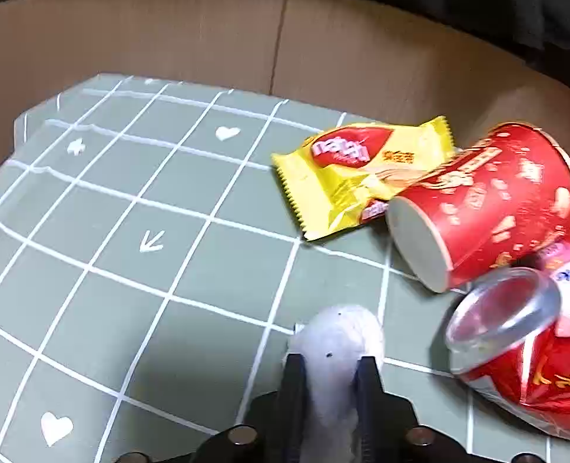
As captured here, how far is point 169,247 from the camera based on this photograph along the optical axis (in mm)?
168

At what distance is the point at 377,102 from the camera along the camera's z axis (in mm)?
261

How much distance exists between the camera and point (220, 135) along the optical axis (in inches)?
9.05

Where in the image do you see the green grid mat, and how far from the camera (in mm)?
(93, 255), 159 mm

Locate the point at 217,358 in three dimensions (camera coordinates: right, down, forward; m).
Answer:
(-0.027, 0.049, 0.133)

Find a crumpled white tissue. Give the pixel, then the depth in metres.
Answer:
(337, 344), 0.116 metres

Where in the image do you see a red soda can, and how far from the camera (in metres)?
(564,379), 0.094 metres

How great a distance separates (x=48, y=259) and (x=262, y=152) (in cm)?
13.8

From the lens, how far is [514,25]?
0.495ft

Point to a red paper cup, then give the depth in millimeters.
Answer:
(493, 202), 132 millimeters

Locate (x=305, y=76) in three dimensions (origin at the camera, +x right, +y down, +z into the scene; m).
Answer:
(0.013, -0.120, 0.262)

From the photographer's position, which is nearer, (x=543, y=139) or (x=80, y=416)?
(x=80, y=416)

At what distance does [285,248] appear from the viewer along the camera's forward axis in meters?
0.174

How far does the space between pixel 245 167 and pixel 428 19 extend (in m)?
0.163

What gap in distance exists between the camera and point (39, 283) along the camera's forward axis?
0.472ft

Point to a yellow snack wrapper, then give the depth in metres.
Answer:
(364, 167), 0.188 metres

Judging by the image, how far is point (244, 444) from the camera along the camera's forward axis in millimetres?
72

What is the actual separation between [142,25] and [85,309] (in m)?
0.238

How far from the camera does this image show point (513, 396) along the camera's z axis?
0.321 feet

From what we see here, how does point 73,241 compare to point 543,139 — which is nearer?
point 543,139

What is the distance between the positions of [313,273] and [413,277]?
0.050m

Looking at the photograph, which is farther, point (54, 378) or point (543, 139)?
point (543, 139)
